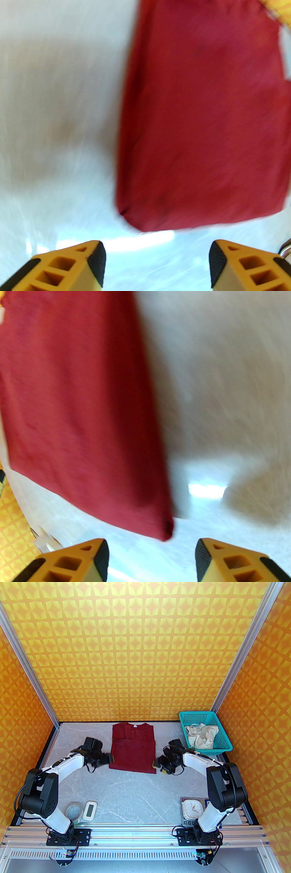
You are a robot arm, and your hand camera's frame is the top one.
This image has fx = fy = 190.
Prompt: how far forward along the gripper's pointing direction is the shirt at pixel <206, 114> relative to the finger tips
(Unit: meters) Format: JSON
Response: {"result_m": 0.110}

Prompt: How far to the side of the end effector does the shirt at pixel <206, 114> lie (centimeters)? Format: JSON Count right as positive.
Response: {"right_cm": 6.2}

